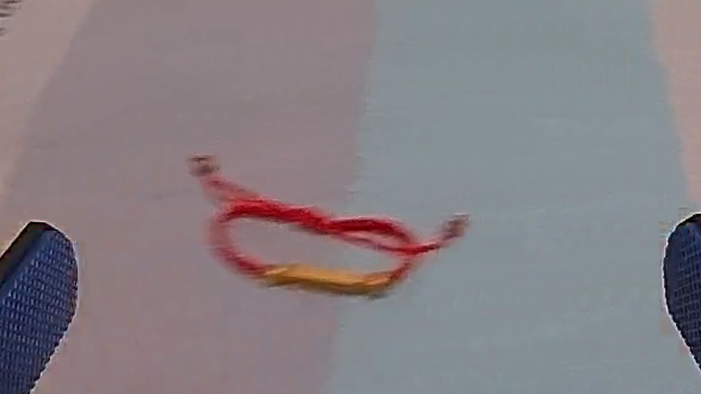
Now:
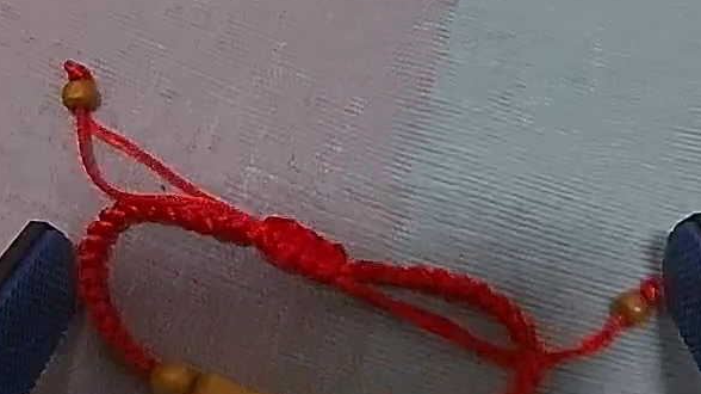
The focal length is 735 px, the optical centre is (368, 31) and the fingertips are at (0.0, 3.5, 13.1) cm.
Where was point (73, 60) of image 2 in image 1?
[193, 154]
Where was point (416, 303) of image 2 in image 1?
[360, 235]
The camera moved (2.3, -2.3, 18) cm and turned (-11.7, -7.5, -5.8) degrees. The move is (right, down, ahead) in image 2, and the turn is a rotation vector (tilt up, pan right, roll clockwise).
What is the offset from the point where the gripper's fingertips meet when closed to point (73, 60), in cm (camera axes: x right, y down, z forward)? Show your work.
In image 1: (193, 154)
Lens distortion: large, but it has little effect on this depth
Without the rotation = (193, 154) rotated by (11.7, 7.5, 5.8) degrees = (290, -11)
Disparity in x = 290 - 73 = 217 px
Pixels from centre = 290 - 368 = -78 px
Depth = (focal length * move right - pixels from centre * move ahead) / disparity = (735 * 2.3 - (-78) * 18) / 217 = (1690.5 - (-1404)) / 217 = 3094.5 / 217 = 14.3 cm
Right of the camera: about -6.1 cm
Down from the camera: about 0.6 cm
Offset = (right, down, depth) - fingertips = (-6.1, 0.6, 14.3) - (0.0, 3.5, 13.1) = (-6.1, -2.9, 1.2) cm
Between the fingers? no
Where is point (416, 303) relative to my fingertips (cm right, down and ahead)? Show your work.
In image 1: (360, 235)
Lens distortion: small
Without the rotation = (360, 235) rotated by (11.7, 7.5, 5.8) degrees = (443, 84)
Disparity in y = 84 - 303 = -219 px
Pixels from centre = 84 - 31 = 53 px
Depth = (focal length * move down - pixels from centre * move ahead) / disparity = (735 * (-2.3) - 53 * 18) / (-219) = (-1690.5 - 954) / (-219) = -2644.5 / (-219) = 12.1 cm
Right of the camera: about 0.8 cm
Down from the camera: about 4.7 cm
Offset = (right, down, depth) - fingertips = (0.8, 4.7, 12.1) - (0.0, 3.5, 13.1) = (0.8, 1.2, -1.0) cm
Between the fingers? yes
